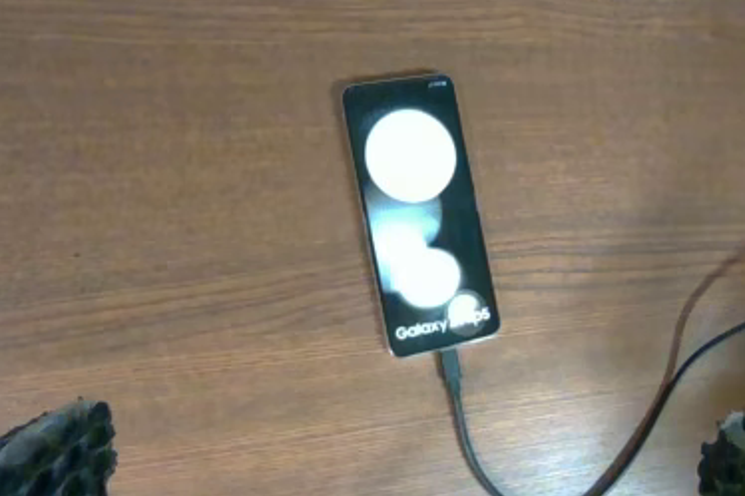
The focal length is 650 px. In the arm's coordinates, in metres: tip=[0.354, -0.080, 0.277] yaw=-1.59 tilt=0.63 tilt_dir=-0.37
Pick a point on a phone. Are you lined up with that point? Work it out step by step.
Phone: pixel (415, 184)
Spot straight below the gripper: (297, 339)
Gap right in the image ≈ 0.067 m
Gap up in the image ≈ 0.093 m
Image right, in the arm's axes = (cos(yaw), sin(yaw)) = (cos(-1.59), sin(-1.59)) = (-0.019, -1.000)
Image up, in the arm's axes = (-sin(yaw), cos(yaw)) = (1.000, -0.019)
Move = gap right × image right + gap up × image up = 0.067 × (-0.019, -1.000) + 0.093 × (1.000, -0.019) = (0.092, -0.069) m
Target = tip + move = (0.354, -0.080) + (0.092, -0.069) = (0.446, -0.149) m
Distance to move = √(0.092² + (-0.069)²) = 0.115 m
Lined up (within 0.02 m)? 0.115 ≥ 0.02, so no
